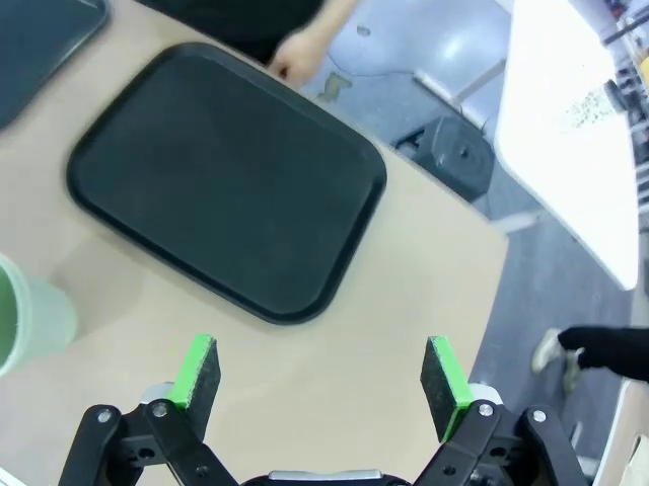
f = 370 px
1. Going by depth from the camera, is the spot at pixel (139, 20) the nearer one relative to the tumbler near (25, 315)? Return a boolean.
False
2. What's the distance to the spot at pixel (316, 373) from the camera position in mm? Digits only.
400
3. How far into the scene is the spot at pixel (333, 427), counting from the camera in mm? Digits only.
393
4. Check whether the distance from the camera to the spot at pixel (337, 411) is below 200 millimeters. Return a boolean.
False
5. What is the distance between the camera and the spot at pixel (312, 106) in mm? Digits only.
450
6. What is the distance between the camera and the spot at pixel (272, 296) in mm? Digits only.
394
